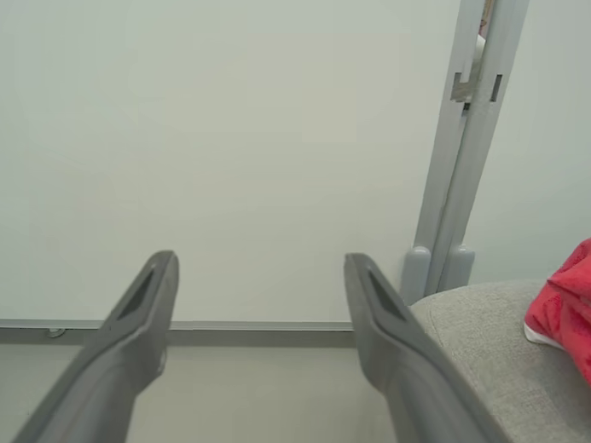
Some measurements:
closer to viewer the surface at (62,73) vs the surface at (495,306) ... the surface at (495,306)
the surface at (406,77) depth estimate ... 53.9 centimeters
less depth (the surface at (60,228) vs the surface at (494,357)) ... the surface at (494,357)
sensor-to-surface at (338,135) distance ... 56.2 centimeters
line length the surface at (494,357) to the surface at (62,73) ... 54.7 centimeters
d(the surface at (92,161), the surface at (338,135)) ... 33.5 centimeters
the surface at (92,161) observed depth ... 54.2 centimeters
